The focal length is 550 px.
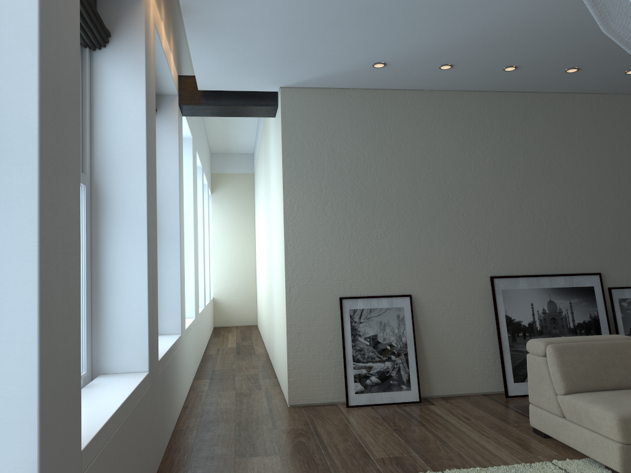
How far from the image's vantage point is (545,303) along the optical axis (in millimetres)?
5379

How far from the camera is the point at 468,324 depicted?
5.32 metres

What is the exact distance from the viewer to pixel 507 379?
5.15 metres

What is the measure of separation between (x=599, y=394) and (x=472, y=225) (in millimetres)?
2176

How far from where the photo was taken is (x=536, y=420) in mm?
3967

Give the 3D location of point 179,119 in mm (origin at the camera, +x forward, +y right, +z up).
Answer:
(5348, -1336, 1143)

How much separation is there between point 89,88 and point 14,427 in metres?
2.38

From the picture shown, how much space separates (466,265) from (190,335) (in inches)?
123

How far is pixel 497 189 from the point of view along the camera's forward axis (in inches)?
214

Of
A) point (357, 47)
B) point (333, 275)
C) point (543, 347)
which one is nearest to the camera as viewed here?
point (543, 347)

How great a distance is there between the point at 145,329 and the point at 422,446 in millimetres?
2060

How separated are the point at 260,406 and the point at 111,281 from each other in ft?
7.64

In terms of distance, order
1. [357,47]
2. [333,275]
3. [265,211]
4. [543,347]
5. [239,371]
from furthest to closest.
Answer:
[265,211] → [239,371] → [333,275] → [357,47] → [543,347]

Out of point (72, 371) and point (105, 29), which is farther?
point (105, 29)

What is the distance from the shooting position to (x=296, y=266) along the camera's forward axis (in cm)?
511

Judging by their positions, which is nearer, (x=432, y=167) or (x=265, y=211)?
(x=432, y=167)

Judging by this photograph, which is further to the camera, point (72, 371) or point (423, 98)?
point (423, 98)

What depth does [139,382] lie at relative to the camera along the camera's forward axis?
2.95 m

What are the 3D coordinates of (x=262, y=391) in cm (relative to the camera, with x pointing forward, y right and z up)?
(569, -56, -161)

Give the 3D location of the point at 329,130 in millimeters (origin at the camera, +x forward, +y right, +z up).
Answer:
(5241, 133, 1014)

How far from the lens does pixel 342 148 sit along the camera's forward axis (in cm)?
525

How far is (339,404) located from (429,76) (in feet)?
10.3

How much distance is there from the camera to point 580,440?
3.46 m
